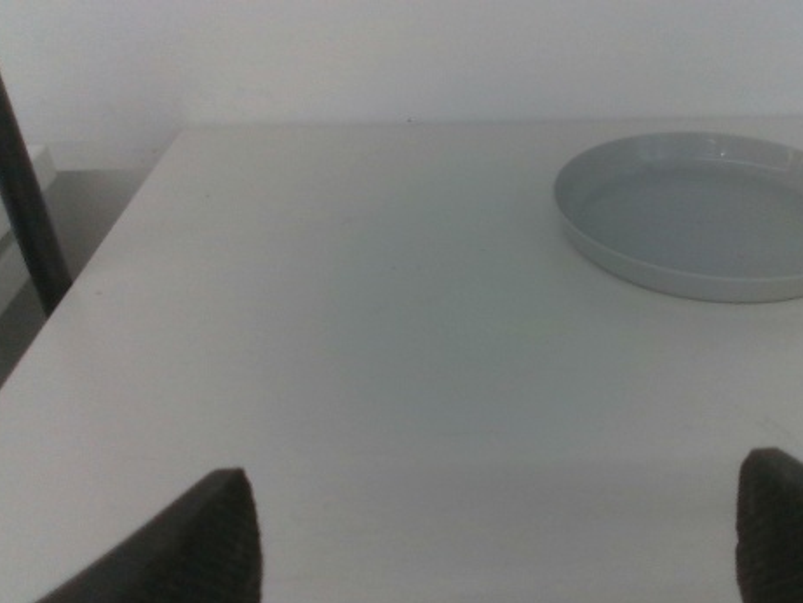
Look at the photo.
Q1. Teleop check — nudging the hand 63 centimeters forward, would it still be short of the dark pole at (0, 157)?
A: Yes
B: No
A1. B

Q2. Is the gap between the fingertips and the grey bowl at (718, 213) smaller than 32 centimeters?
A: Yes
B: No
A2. B

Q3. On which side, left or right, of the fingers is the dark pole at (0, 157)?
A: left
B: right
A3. A

